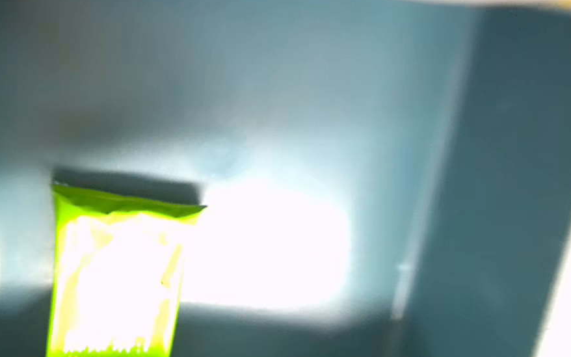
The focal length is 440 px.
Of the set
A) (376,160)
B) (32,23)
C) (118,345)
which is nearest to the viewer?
(32,23)

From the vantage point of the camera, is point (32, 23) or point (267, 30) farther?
point (267, 30)

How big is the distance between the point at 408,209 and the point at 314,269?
4.7 cm

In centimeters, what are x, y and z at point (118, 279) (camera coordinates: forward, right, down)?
(15.3, -6.1, 3.4)

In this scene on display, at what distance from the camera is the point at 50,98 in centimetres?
13.9

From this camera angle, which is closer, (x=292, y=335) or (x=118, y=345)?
(x=118, y=345)

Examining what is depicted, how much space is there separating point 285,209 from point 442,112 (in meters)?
0.074

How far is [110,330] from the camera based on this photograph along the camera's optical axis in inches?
6.13

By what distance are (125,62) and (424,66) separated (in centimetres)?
11.7

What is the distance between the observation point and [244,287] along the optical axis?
0.184 m

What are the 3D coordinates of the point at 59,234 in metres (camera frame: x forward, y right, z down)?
(0.142, -0.078, 0.019)

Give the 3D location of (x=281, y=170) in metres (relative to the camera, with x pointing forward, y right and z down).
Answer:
(0.177, -0.003, -0.003)

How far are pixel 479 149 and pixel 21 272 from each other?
17.8 centimetres

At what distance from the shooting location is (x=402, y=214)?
201 mm

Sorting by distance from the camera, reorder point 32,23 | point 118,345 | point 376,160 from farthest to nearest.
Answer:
point 376,160
point 118,345
point 32,23

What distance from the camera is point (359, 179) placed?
0.623ft

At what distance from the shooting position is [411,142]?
19.3 centimetres

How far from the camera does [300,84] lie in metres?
0.170

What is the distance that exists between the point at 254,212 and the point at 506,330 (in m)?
0.094

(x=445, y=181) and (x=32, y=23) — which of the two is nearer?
(x=32, y=23)

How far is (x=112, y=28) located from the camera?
0.141m

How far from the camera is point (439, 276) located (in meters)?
0.198

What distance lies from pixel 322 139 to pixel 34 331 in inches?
5.18
